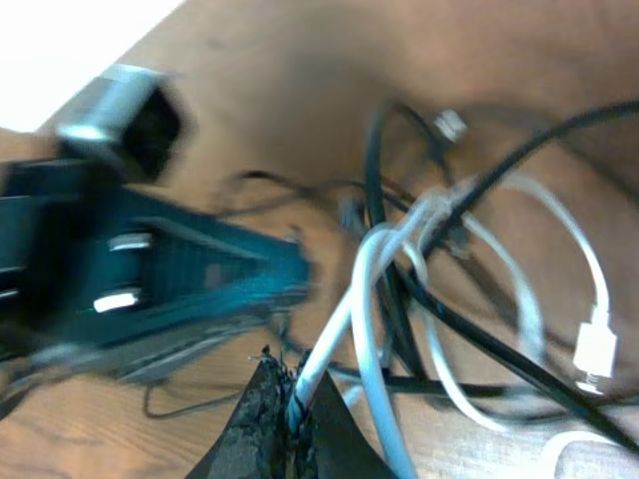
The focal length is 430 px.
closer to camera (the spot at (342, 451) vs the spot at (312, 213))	the spot at (342, 451)
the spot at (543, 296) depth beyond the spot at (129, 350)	3.7 inches
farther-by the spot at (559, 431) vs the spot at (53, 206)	3.1 inches
